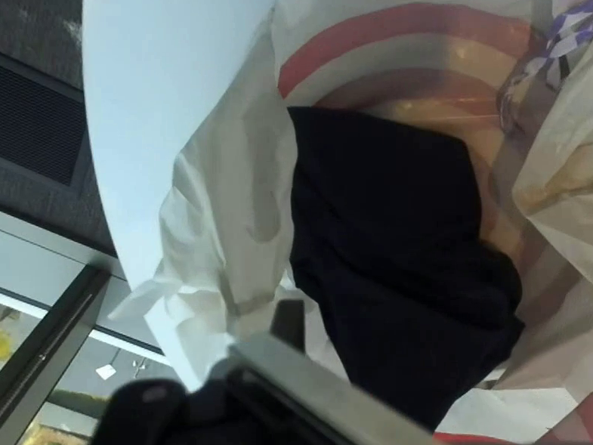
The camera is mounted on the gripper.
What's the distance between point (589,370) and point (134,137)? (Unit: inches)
Around 14.2 in.
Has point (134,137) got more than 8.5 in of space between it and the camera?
Yes.
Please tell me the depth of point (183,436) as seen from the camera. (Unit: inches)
Around 3.9 in.
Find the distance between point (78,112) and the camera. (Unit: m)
Around 1.246 m.
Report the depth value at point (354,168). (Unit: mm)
Around 344 mm.
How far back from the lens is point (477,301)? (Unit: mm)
Around 358 mm.
